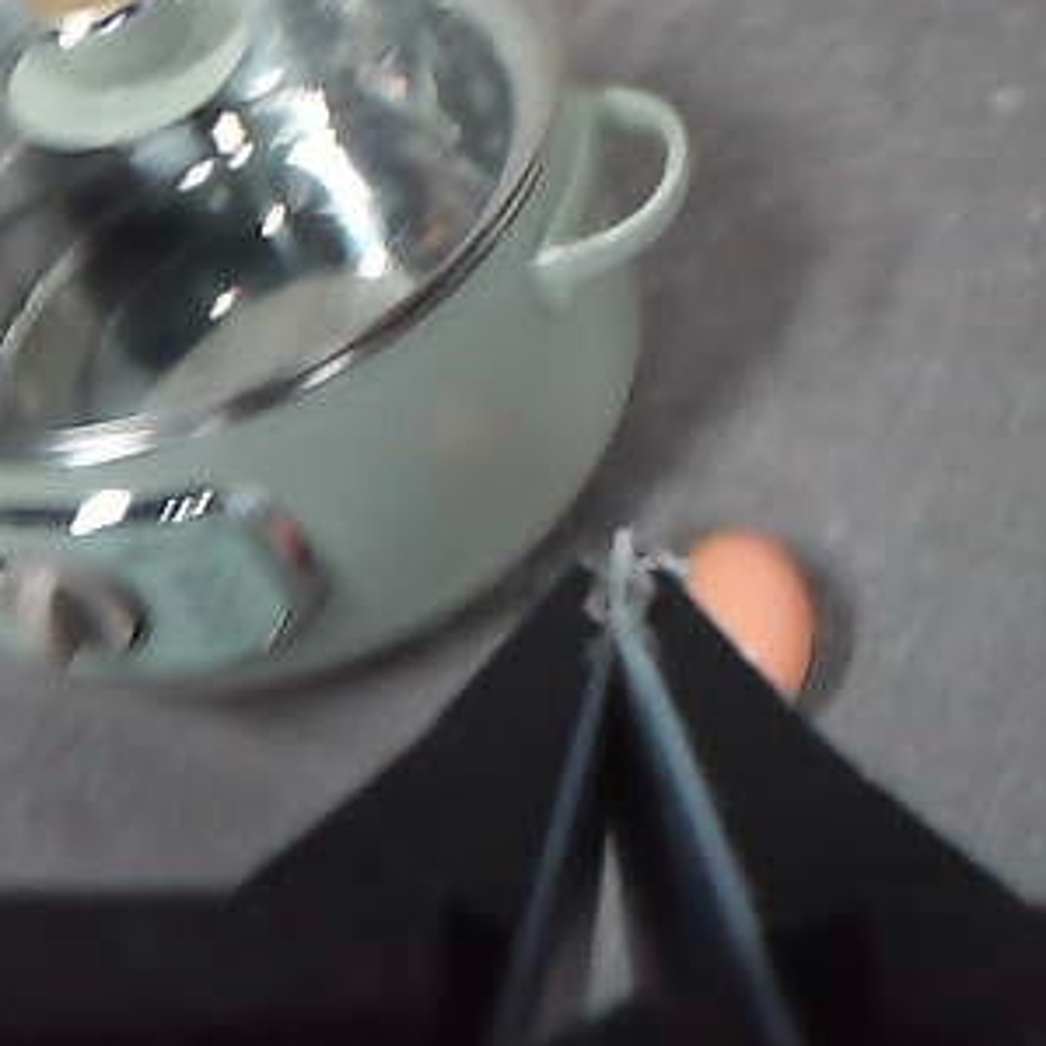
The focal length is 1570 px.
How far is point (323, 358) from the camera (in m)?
0.394
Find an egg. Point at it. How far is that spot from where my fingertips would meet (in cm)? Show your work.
Where the fingertips would meet: pixel (631, 597), depth ≈ 13.4 cm
Egg: pixel (757, 603), depth ≈ 43.8 cm
Ahead = object depth - fingertip depth = 43.8 - 13.4 = 30.4 cm
Right of the fingertips ≈ 3.5 cm
Down from the fingertips ≈ 6.1 cm
Distance = sqrt(ahead^2 + right^2 + down^2) = sqrt(30.4^2 + 3.5^2 + 6.1^2) = 31.2 cm
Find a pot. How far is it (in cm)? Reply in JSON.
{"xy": [432, 418], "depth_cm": 41.9}
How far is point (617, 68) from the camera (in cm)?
66.2
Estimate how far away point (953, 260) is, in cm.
55.8
